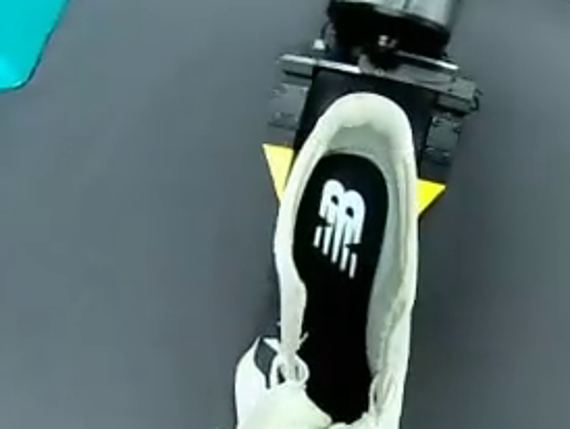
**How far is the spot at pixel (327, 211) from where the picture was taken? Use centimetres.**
~28.4 cm.

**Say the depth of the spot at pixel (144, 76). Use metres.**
~0.367 m.

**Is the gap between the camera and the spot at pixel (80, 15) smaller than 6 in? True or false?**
False.

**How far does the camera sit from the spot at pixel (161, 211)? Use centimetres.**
~33.3 cm.

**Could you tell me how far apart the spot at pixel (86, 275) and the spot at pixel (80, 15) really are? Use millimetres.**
~277 mm.

